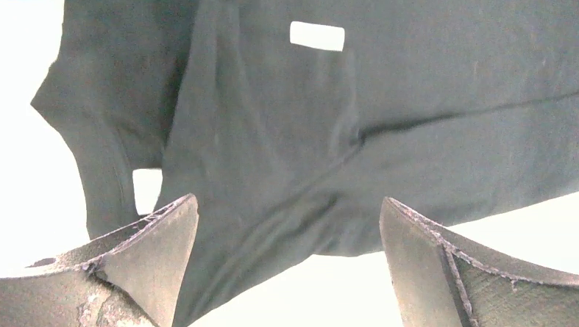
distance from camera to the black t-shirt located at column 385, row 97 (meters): 0.30
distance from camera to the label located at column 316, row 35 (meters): 0.26
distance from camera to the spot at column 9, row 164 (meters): 0.20
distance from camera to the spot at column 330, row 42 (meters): 0.27
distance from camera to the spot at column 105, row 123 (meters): 0.22
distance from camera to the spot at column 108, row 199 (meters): 0.23
